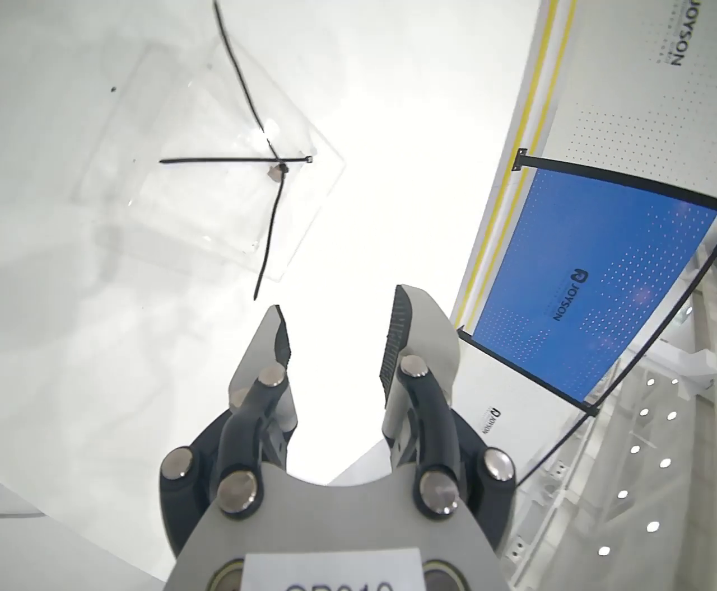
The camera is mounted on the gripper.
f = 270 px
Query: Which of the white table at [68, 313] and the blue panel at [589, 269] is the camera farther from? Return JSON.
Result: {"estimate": "blue panel"}
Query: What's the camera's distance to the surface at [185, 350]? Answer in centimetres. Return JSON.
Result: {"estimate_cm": 21.5}
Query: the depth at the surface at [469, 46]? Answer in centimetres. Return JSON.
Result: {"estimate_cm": 24.3}
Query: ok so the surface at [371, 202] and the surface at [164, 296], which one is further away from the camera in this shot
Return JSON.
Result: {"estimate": "surface at [371, 202]"}
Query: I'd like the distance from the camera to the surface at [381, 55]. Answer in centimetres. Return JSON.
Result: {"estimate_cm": 19.7}
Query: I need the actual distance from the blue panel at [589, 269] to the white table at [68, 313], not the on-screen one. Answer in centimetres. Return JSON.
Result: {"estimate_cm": 224.8}
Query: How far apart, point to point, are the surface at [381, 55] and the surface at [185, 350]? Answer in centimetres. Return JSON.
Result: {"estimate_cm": 28.2}
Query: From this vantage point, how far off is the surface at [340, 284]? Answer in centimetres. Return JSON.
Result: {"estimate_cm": 29.1}
